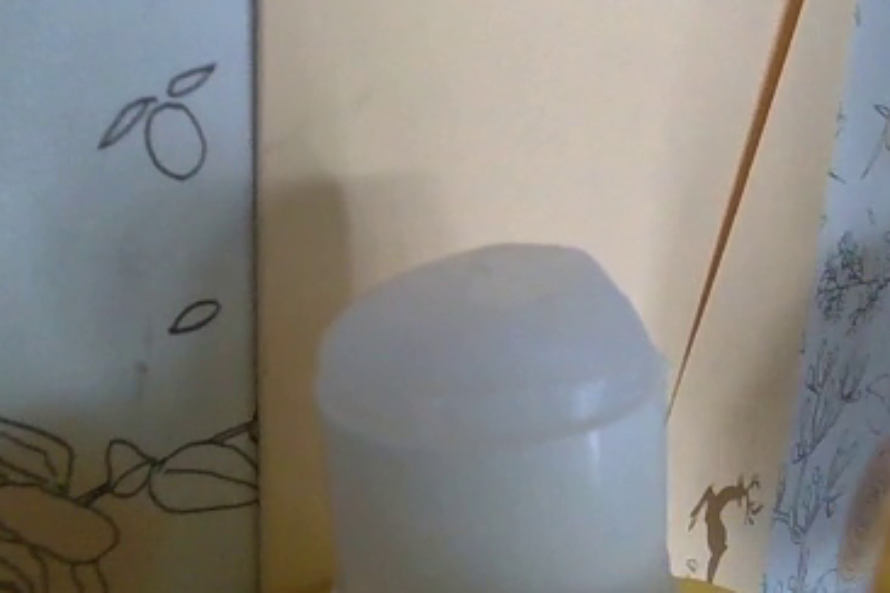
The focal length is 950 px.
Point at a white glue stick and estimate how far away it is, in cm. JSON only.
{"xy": [489, 380], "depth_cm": 5.3}
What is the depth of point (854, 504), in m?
0.225
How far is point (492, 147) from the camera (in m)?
0.093
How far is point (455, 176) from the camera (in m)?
0.090
